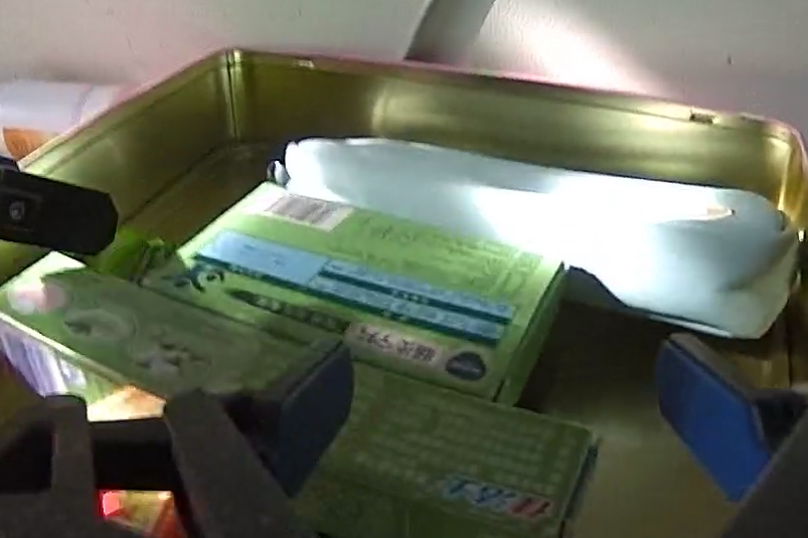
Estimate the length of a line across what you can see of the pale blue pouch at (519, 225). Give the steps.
Real span ≈ 20.8 cm
Edge pixels: (277, 183), (794, 273)
Apparent span = √((794 - 277)² + (273 - 183)²) = 525 px
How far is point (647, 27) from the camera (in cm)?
35.0
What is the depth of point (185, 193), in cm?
36.1
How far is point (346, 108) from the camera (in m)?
0.386
